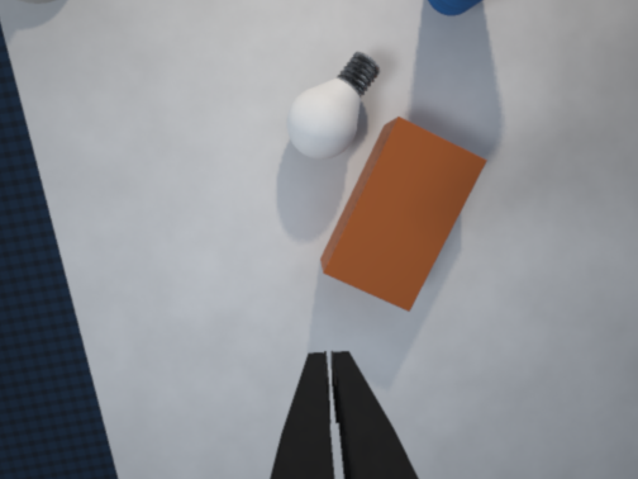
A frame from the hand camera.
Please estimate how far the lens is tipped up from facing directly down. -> Roughly 11 deg.
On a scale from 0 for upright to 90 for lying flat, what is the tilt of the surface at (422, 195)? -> Roughly 90 deg.
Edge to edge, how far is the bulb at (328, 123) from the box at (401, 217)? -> Roughly 2.1 centimetres.
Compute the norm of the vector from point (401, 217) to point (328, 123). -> Roughly 9.0 centimetres.
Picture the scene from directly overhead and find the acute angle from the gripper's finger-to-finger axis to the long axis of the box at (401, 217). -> Roughly 63 deg.
